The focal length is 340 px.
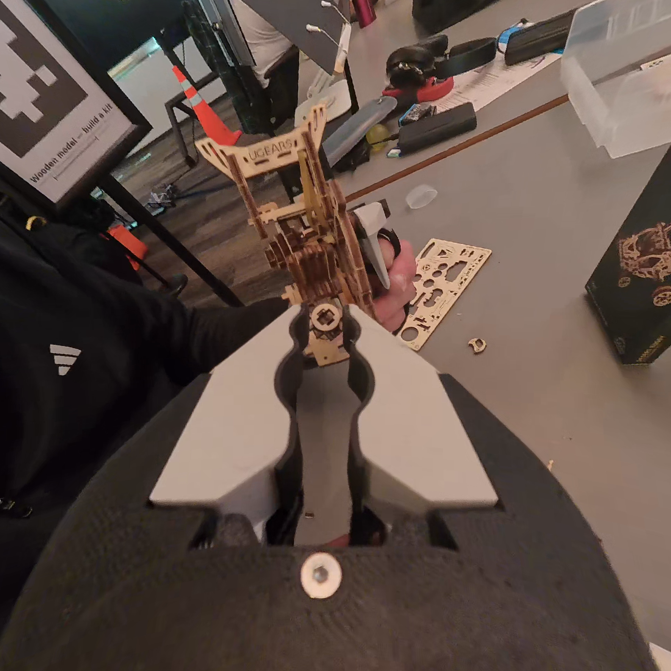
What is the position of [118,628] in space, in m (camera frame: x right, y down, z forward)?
(-0.028, 0.038, 0.043)

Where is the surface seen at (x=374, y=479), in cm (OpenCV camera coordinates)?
(0.8, 2.9, 7.0)

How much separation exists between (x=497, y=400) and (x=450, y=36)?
939 mm

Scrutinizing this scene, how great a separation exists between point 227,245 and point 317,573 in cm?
237.8

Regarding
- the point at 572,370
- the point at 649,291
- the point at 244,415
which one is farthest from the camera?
the point at 572,370

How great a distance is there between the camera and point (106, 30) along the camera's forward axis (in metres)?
2.673

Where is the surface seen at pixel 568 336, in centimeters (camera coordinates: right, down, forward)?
(22.8, 0.2, 34.3)

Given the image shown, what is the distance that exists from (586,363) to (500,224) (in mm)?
220

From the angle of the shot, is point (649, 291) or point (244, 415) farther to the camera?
point (649, 291)

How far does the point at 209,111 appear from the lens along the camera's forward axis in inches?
121.28

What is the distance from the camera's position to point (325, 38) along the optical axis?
2.562 feet

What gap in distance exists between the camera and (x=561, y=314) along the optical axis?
35.9 cm

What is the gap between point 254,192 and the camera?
97.96 inches

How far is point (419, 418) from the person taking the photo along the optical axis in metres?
0.081

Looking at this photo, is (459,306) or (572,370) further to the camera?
(459,306)

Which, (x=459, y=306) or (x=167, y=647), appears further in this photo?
(x=459, y=306)

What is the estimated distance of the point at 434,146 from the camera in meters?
0.619

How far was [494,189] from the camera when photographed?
500 mm

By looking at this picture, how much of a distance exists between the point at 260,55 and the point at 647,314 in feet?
6.990

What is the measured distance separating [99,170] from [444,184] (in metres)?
0.594

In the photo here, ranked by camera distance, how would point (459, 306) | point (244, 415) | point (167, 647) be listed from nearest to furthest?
point (167, 647), point (244, 415), point (459, 306)

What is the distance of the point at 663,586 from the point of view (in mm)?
230

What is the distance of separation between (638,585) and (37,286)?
1.811 ft
